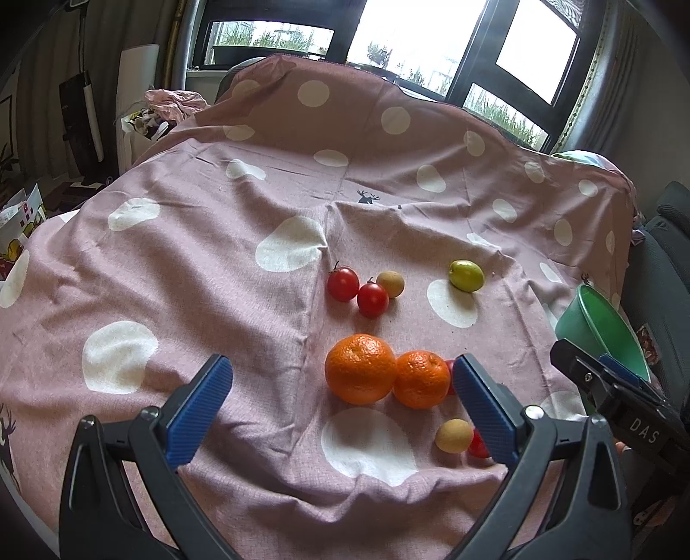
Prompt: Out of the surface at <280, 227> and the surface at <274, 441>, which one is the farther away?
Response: surface at <280, 227>

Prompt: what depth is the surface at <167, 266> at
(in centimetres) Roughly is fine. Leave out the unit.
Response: 19

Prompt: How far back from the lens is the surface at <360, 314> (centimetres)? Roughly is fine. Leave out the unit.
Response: 23

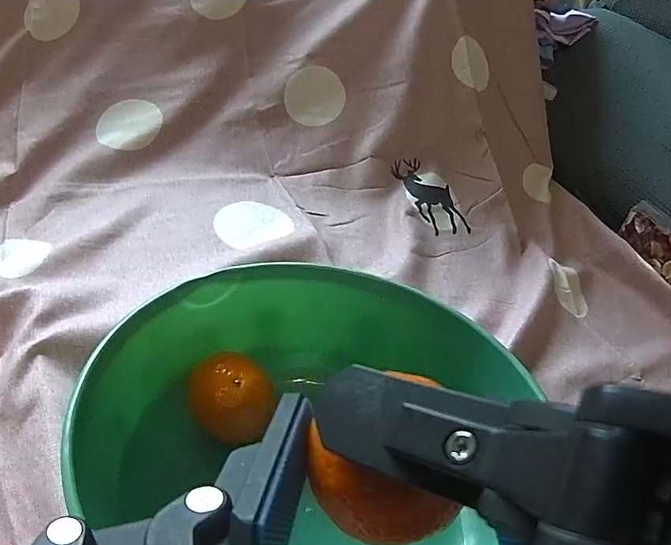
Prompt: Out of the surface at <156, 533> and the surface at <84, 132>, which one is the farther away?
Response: surface at <84, 132>

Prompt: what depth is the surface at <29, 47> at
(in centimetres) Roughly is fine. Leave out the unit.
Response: 40

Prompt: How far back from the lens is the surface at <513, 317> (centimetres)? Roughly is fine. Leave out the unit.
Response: 39

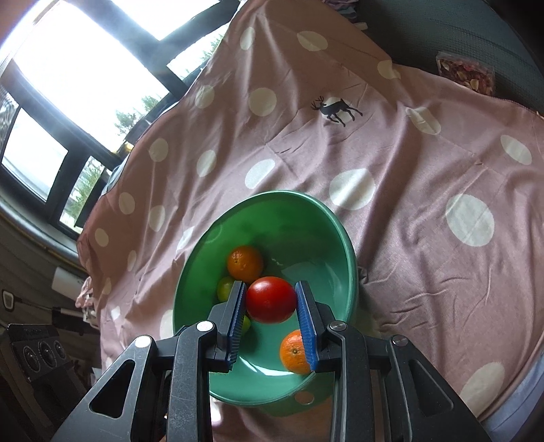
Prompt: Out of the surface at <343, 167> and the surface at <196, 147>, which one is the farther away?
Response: surface at <196, 147>

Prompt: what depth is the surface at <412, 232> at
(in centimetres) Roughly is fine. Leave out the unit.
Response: 19

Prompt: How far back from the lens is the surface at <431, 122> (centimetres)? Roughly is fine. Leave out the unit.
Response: 23

